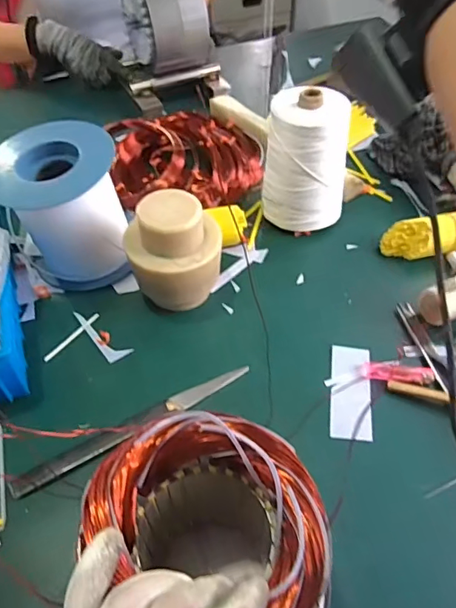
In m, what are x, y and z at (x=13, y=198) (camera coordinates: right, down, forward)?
(-0.248, -0.118, 0.584)

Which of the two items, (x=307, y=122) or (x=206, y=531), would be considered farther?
(x=307, y=122)

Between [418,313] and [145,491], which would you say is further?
[418,313]

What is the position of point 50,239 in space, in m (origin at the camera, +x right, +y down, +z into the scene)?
(-0.222, -0.077, 0.624)

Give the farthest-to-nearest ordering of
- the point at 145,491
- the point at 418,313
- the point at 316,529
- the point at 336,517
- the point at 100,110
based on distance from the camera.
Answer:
the point at 100,110 > the point at 418,313 > the point at 336,517 > the point at 145,491 > the point at 316,529

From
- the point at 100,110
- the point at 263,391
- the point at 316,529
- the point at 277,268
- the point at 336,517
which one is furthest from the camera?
the point at 100,110

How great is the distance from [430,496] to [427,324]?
23.1 centimetres

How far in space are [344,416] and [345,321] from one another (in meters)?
0.14

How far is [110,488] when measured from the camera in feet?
0.89

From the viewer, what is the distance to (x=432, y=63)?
280 millimetres

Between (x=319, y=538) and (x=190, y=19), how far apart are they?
0.90m

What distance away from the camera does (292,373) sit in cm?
54.8

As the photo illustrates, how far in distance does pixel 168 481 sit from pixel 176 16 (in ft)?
2.69

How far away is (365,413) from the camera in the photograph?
1.670ft

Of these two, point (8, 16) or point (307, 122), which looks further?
point (8, 16)

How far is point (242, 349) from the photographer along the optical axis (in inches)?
22.55

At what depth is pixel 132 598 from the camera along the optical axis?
0.22 metres

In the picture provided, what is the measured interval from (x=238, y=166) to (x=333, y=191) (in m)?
0.17

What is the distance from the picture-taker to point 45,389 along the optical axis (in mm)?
537

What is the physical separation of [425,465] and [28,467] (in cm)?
40.2

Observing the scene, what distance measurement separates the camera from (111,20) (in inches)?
44.57

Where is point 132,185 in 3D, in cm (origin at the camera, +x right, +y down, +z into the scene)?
(-15.3, -18.7, 80.9)

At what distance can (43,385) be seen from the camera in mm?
540
